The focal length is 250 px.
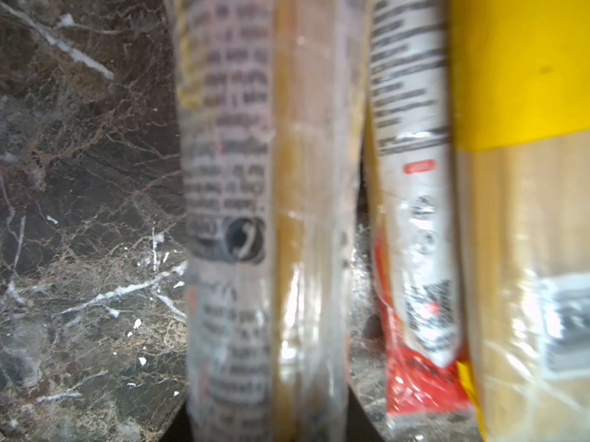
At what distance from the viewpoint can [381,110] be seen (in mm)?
118

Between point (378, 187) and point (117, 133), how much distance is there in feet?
0.544

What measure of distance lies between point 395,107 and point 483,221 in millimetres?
57

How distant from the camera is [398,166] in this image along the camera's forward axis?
12.2cm

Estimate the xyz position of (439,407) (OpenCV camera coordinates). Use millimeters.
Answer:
(77, 94, 146)

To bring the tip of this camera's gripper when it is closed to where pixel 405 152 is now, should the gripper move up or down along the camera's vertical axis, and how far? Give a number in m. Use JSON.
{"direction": "up", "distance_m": 0.078}

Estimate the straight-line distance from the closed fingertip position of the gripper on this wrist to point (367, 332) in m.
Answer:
0.104

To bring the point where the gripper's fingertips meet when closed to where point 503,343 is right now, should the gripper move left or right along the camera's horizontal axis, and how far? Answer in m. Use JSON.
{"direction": "right", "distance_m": 0.094}

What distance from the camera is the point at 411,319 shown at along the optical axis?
133 millimetres

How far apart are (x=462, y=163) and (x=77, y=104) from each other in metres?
0.222

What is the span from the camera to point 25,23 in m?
0.139

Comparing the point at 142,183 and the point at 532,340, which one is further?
the point at 142,183

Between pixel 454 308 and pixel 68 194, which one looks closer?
pixel 454 308

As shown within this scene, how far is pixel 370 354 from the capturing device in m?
0.181

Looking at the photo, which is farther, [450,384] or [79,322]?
[79,322]

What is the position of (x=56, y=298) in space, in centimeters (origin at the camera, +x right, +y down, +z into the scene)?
(-19.1, 5.8, 18.1)

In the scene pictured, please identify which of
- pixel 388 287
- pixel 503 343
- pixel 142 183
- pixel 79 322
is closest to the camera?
pixel 503 343

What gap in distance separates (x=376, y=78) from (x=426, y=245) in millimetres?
75

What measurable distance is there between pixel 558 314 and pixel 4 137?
32.0cm

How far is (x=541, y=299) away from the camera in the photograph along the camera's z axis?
0.341 ft

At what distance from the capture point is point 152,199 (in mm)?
162

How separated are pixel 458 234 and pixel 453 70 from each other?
0.065 metres

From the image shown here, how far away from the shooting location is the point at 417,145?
118mm

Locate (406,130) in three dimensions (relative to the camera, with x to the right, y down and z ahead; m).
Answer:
(0.050, -0.039, 0.118)

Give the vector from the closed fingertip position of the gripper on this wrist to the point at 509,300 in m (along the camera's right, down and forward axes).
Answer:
(0.094, -0.019, 0.012)

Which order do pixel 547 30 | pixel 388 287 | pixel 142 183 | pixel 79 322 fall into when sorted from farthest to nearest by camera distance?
pixel 79 322, pixel 142 183, pixel 388 287, pixel 547 30

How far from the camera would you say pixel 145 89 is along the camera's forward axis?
0.481ft
